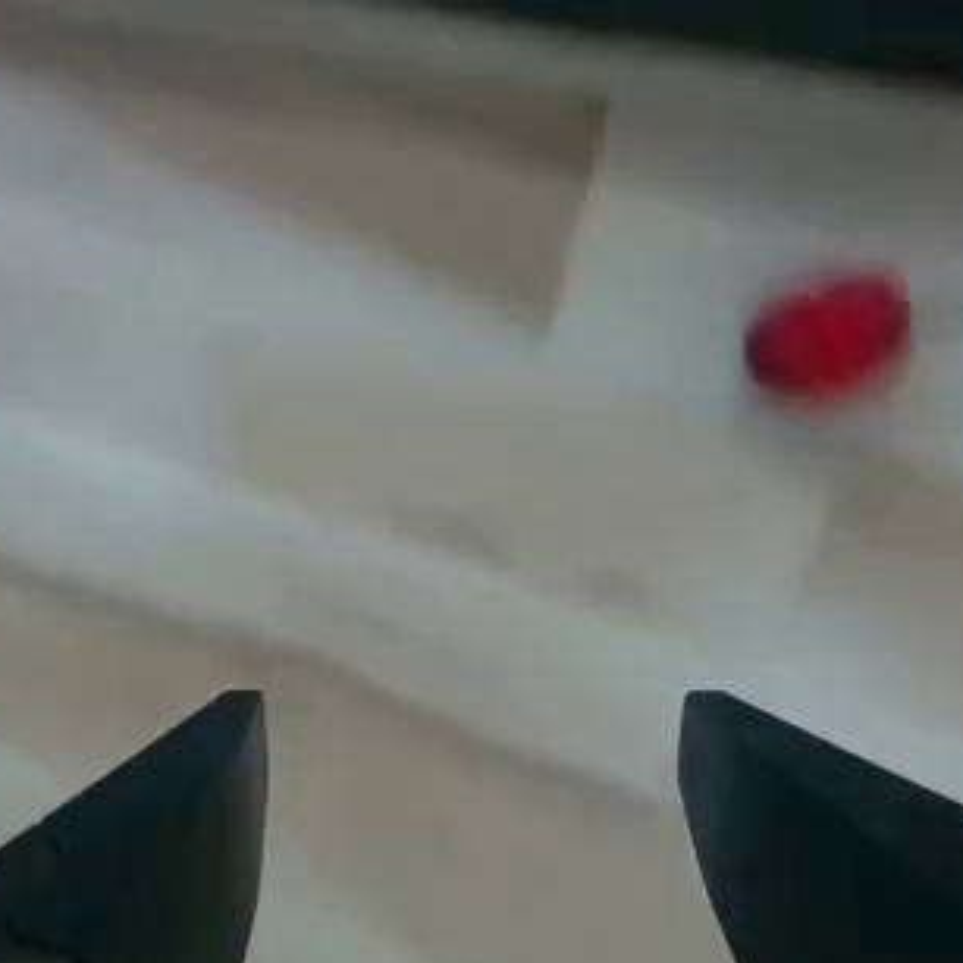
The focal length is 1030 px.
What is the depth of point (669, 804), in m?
0.196
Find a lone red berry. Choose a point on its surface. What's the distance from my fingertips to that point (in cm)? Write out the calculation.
Where the fingertips would meet: at (502, 738), depth ≈ 10.9 cm
Lone red berry: at (832, 337), depth ≈ 15.7 cm
Ahead = object depth − fingertip depth = 15.7 − 10.9 = 4.8 cm
Right of the fingertips ≈ 5.5 cm
Down from the fingertips ≈ -5.3 cm
Distance = √(ahead² + right² + down²) = √(4.8² + 5.5² + (-5.3)²) = 9.0 cm
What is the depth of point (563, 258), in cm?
18.4
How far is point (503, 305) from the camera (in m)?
0.190
